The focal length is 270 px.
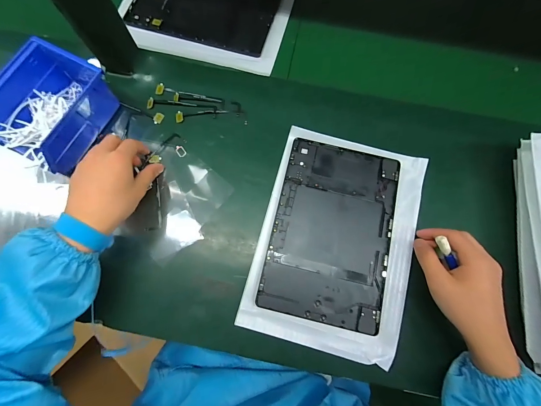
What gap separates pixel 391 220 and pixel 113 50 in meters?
0.455

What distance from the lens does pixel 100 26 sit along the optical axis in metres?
0.350

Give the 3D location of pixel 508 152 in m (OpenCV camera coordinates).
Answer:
(0.342, -0.072, 0.385)

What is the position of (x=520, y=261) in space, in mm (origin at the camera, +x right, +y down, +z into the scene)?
(316, 74, 339)

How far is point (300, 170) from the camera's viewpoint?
0.381 metres

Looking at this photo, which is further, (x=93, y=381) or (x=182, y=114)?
(x=93, y=381)

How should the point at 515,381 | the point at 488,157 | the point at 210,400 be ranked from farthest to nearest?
the point at 488,157
the point at 210,400
the point at 515,381

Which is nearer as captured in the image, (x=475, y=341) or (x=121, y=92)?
(x=475, y=341)

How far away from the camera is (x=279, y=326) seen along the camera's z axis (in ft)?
1.088

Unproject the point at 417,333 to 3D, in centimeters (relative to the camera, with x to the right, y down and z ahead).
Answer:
(17.6, 15.7, 32.3)

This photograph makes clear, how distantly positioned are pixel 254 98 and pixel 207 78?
0.081 metres

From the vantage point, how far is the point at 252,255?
35.1 centimetres

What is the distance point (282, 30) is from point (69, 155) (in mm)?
371

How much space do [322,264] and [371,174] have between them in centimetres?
14.6

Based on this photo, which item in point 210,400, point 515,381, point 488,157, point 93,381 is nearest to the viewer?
point 515,381

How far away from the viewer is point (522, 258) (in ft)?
1.098

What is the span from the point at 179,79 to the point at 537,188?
1.646 ft

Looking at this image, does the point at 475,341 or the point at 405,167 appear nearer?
the point at 475,341

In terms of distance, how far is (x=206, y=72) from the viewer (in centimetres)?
41.9

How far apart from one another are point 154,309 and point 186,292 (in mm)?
43

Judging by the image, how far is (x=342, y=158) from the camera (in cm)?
38.4

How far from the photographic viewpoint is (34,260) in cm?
24.8

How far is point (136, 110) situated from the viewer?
39.7 centimetres
